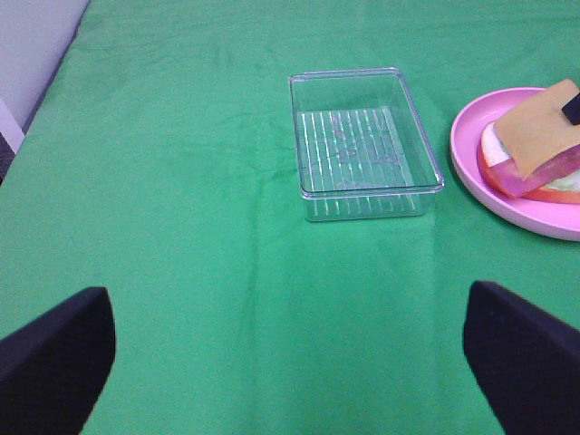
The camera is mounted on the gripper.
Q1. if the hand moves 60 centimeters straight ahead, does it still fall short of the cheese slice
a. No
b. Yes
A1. a

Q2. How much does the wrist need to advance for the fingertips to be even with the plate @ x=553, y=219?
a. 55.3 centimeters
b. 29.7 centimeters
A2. b

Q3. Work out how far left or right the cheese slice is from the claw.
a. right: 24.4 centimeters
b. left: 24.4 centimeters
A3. a

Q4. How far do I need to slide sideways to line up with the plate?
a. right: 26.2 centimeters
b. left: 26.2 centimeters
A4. a

